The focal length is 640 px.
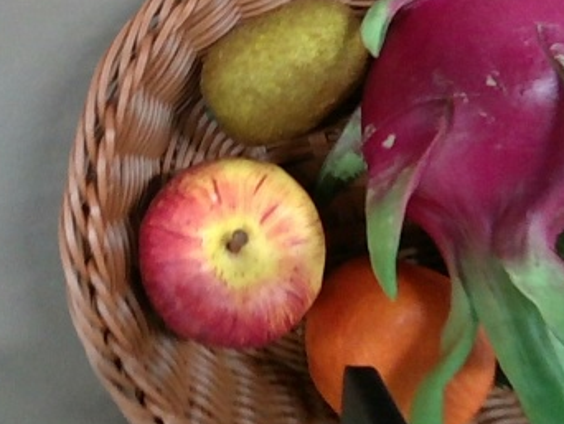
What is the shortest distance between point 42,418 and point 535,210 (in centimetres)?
22.2

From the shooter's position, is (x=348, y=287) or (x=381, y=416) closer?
(x=381, y=416)

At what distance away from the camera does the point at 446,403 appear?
0.761ft

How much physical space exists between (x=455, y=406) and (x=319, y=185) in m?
0.10

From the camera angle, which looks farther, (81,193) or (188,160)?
(188,160)

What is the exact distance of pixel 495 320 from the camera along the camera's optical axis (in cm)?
21.6

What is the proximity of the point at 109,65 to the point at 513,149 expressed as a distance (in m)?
0.14

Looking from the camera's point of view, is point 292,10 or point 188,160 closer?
point 292,10

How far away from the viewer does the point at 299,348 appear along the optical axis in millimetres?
299

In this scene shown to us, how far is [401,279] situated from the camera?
249 mm

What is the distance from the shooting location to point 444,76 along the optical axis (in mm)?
216

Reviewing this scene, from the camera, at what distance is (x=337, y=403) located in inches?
10.01

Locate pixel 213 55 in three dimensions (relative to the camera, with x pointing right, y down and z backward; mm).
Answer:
(-26, -59, -238)

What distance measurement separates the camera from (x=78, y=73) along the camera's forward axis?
0.897ft

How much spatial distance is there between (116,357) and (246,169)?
83mm

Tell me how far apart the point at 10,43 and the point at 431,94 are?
0.18 metres

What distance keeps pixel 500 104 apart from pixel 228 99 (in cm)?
9.2

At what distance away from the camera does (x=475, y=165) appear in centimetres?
21.5

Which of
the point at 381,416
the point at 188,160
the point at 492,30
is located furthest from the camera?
the point at 188,160

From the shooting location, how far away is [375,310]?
0.24 m

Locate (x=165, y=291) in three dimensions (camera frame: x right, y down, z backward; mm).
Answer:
(-41, 28, -225)

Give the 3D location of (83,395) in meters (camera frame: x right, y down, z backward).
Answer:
(-0.091, 0.084, -0.289)

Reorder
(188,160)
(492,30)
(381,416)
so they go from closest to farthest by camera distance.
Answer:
(381,416), (492,30), (188,160)
